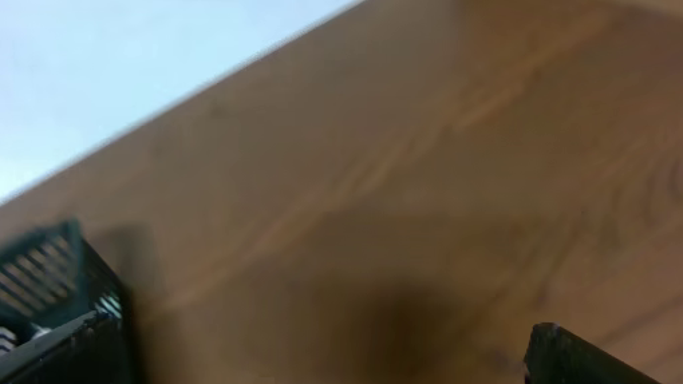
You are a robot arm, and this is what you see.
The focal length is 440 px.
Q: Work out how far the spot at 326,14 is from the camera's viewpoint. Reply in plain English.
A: Roughly 0.685 metres from the viewpoint.
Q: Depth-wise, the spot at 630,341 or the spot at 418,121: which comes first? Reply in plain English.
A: The spot at 630,341.
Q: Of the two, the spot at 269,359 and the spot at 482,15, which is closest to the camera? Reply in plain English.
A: The spot at 269,359 is closer.
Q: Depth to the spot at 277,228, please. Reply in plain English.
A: About 0.415 metres.
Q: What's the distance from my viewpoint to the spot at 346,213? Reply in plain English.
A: The depth is 0.406 metres.
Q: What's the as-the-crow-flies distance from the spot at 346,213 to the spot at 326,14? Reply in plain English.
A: It comes to 0.411 metres.
